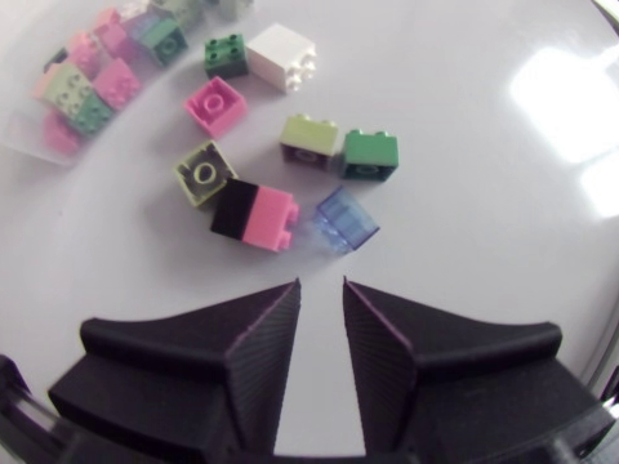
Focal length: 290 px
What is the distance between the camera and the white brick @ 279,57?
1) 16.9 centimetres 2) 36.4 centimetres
1) 16.9 centimetres

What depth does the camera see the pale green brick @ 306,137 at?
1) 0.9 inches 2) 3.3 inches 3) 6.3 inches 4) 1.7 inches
3) 6.3 inches

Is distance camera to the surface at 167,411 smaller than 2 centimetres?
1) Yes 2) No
2) No

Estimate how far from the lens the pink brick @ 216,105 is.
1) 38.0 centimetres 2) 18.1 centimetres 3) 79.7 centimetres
2) 18.1 centimetres

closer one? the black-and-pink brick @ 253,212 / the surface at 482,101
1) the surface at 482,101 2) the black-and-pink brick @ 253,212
2) the black-and-pink brick @ 253,212

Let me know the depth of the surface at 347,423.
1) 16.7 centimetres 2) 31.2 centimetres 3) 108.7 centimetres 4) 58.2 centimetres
1) 16.7 centimetres

